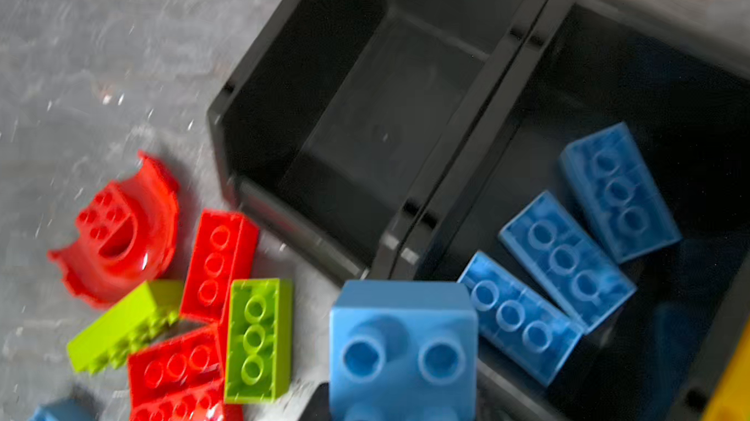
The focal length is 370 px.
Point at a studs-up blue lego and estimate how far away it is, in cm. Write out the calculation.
Pixel: (404, 329)
Opposite edges: (329, 400), (475, 401)
Size in the image = √((475 - 329)² + (401 - 400)²) = 146 px
True size ≈ 3.1 cm
Depth = focal length · true size / size in the image = 370 · 3.1 / 146 = 7.9 cm
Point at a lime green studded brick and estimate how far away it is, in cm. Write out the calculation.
Pixel: (261, 299)
Opposite edges: (228, 340), (290, 342)
Size in the image = √((290 - 228)² + (342 - 340)²) = 62 px
True size ≈ 3.7 cm
Depth = focal length · true size / size in the image = 370 · 3.7 / 62 = 22.1 cm
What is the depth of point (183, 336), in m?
0.227
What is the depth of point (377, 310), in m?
0.080
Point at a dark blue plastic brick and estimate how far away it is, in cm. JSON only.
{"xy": [525, 326], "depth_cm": 19.1}
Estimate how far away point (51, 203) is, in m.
0.296
